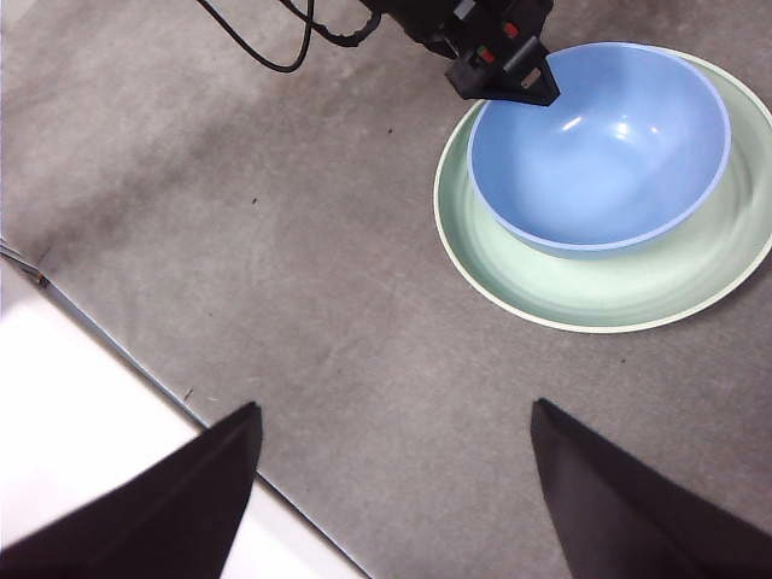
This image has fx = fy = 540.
Tool tip moves 12 cm along its heading. Still short of the green plate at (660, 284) afterwards? -> Yes
my fingertips and the blue bowl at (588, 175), less than 36 cm apart? -> Yes
Should you shift left or right to be lined up with the green plate? -> right
